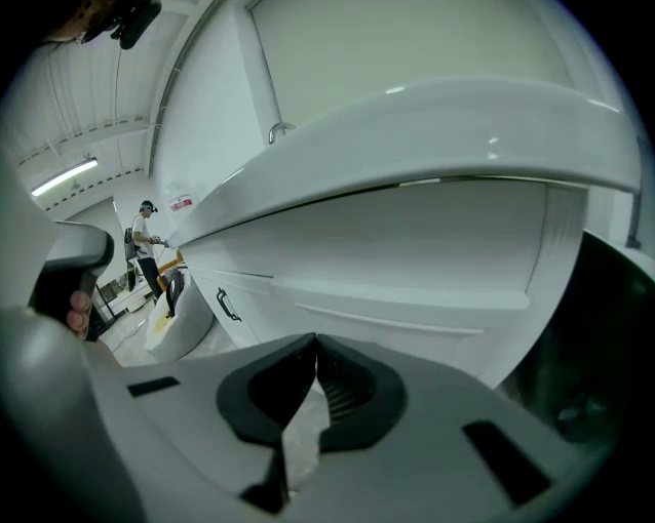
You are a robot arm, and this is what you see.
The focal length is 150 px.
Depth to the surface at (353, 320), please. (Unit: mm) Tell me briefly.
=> The surface at (353, 320) lies at roughly 177 millimeters from the camera.
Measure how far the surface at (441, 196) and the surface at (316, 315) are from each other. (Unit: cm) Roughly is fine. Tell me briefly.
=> The real-world distance between the surface at (441, 196) and the surface at (316, 315) is approximately 19 centimeters.
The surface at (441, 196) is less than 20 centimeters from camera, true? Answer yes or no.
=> yes
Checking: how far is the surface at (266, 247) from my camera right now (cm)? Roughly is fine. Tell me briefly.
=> In camera coordinates, the surface at (266, 247) has a depth of 20 centimeters.
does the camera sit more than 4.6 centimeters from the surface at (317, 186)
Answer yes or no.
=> yes
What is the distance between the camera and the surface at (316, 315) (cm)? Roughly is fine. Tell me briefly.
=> Relative to the camera, the surface at (316, 315) sits at a depth of 21 centimeters.
